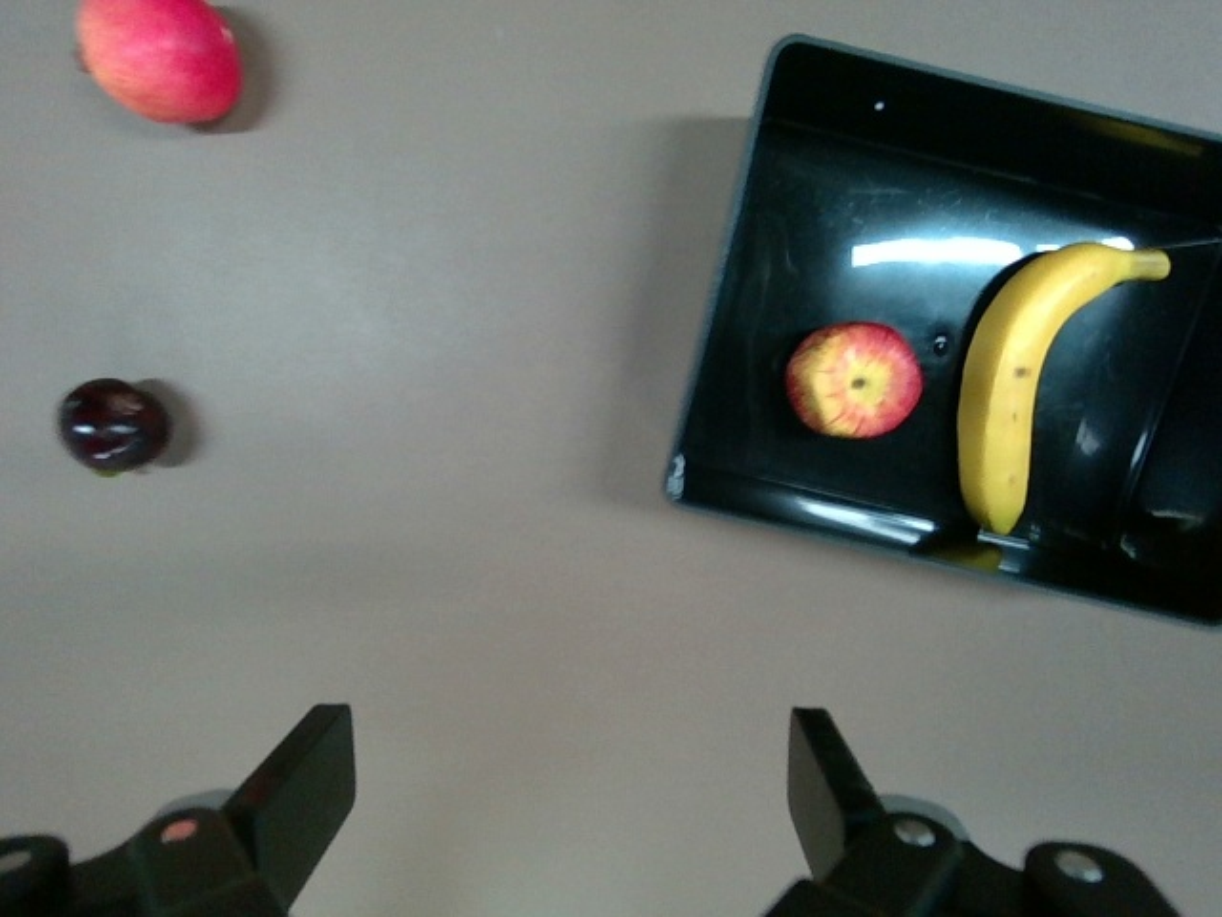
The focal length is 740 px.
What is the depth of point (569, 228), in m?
0.472
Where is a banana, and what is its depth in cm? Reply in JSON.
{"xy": [1058, 281], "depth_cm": 43.2}
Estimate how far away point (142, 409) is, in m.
0.467
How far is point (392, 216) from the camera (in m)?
0.475
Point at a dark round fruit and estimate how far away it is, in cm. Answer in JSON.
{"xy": [111, 425], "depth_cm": 45.8}
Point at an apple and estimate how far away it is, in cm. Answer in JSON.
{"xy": [854, 381], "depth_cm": 41.5}
